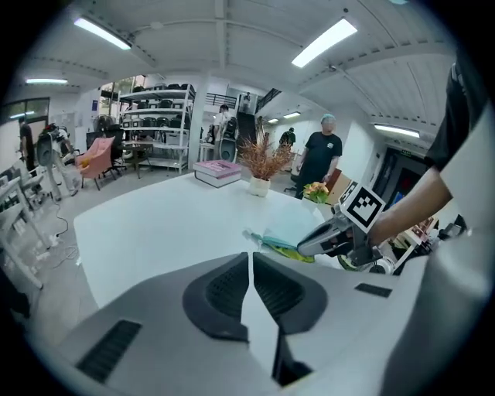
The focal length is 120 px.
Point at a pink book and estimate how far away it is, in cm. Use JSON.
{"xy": [219, 168], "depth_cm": 51.2}
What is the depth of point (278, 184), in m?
3.23
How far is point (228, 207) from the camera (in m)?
0.39
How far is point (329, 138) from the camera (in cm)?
120.6
